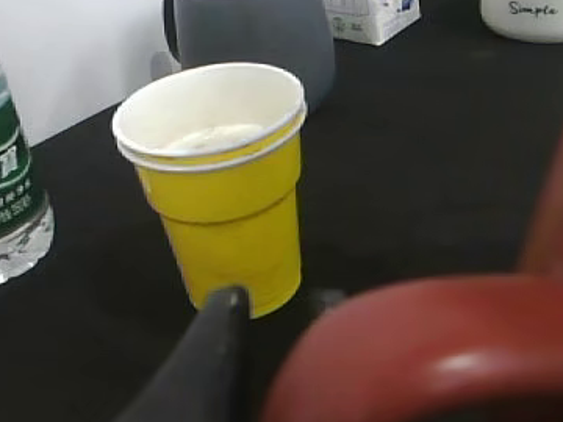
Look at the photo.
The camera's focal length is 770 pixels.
what depth is point (x=103, y=313) at
Answer in centimetres. 32.0 cm
Give a pixel on a small yellow cup, and its distance along the optical axis in centimetres. It may not be in the frame, in which case answer NOT_FOUND. (x=218, y=188), 27.0 cm
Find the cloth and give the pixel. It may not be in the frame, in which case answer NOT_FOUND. NOT_FOUND
